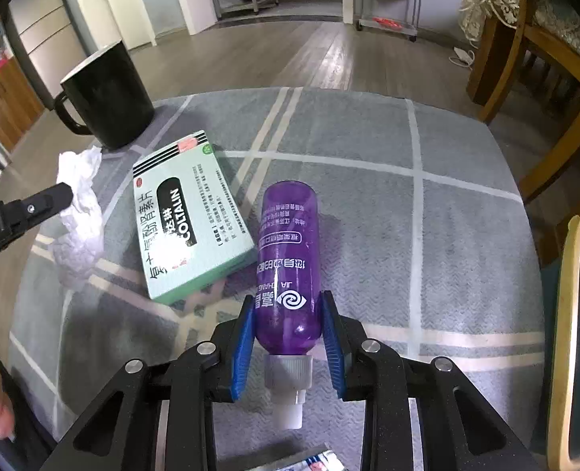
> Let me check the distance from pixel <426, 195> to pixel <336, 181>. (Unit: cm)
6.5
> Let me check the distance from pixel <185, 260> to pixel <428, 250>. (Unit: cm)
14.4
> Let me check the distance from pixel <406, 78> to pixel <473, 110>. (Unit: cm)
25.5
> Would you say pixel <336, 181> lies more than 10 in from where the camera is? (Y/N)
N.
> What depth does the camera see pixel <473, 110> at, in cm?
56.8
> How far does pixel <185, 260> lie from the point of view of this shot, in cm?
12.8
